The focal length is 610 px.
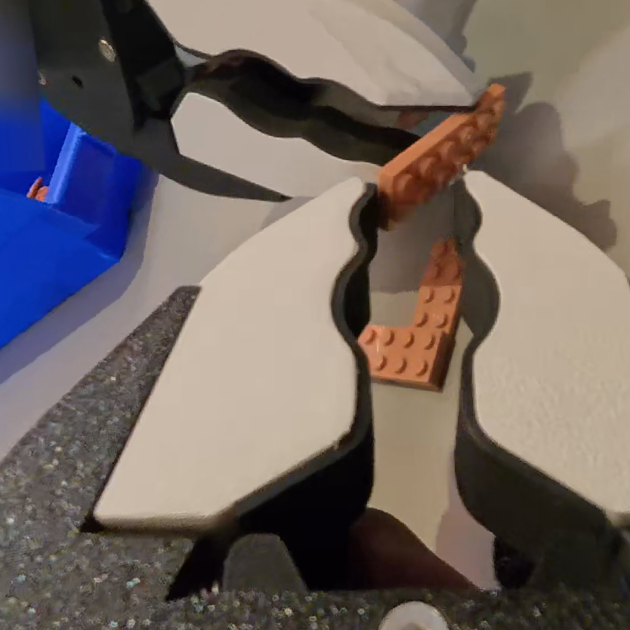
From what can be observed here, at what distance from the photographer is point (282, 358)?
85mm

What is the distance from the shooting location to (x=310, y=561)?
181 millimetres

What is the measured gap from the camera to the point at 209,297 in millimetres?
97

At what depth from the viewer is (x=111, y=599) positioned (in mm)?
65

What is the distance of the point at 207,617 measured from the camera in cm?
5.8

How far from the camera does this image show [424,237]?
20.8cm

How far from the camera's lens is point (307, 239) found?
106 millimetres

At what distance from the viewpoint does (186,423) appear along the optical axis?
0.261 ft

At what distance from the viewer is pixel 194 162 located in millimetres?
194
